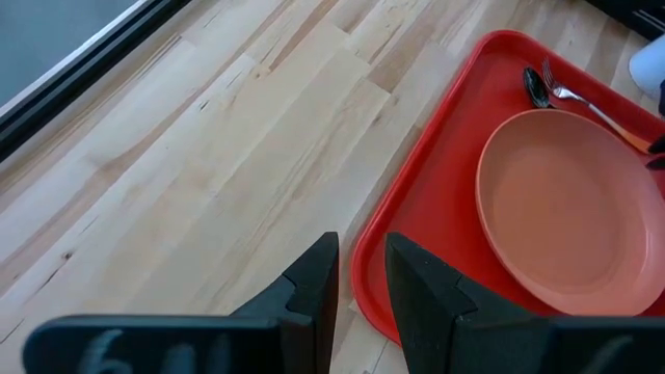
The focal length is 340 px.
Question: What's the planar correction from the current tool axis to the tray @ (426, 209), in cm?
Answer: Right 9.5cm, down 9.9cm

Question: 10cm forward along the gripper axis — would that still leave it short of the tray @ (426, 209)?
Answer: Yes

